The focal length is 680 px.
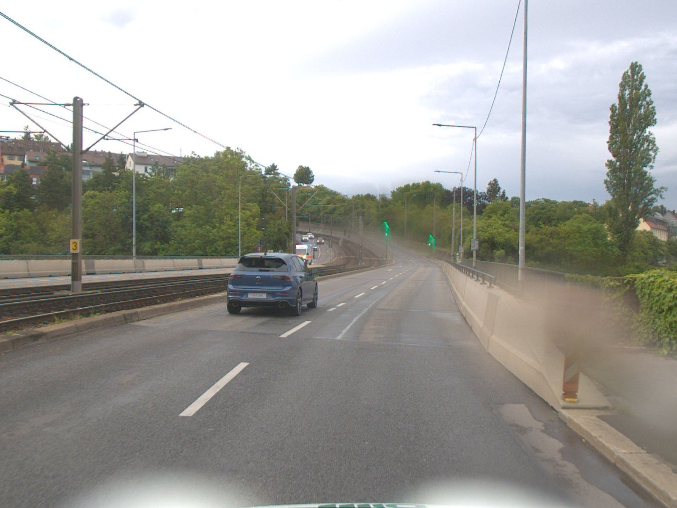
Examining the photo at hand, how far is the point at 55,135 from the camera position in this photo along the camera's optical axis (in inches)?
833

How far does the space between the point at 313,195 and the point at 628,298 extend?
135 feet

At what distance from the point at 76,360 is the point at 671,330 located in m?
8.54

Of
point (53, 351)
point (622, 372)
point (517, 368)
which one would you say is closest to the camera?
point (622, 372)

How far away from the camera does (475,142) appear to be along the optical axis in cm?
5138

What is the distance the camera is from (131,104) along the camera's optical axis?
20.9 meters

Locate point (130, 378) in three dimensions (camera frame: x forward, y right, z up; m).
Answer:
(7.90, -2.41, -1.37)

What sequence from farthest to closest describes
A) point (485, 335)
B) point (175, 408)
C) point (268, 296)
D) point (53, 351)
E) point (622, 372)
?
point (268, 296) → point (485, 335) → point (53, 351) → point (622, 372) → point (175, 408)

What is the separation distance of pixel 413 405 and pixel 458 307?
1268 cm

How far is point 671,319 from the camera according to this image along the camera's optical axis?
10226 mm

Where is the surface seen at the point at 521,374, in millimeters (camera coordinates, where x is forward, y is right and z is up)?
(8900, 2379, -1485)

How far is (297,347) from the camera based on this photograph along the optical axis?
35.5ft

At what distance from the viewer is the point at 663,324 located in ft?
34.8

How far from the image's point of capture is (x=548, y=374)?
750 centimetres

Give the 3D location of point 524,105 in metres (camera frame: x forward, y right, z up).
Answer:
(22.72, 6.18, 4.71)

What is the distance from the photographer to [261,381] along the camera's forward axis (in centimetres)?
815

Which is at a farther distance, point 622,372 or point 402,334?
point 402,334

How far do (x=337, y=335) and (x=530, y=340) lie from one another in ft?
15.3

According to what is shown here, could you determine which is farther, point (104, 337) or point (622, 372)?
point (104, 337)

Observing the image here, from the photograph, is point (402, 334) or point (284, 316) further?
point (284, 316)

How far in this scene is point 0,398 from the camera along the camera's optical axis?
6.70 meters

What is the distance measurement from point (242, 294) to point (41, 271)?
27216mm

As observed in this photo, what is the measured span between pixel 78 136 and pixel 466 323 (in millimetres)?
13333
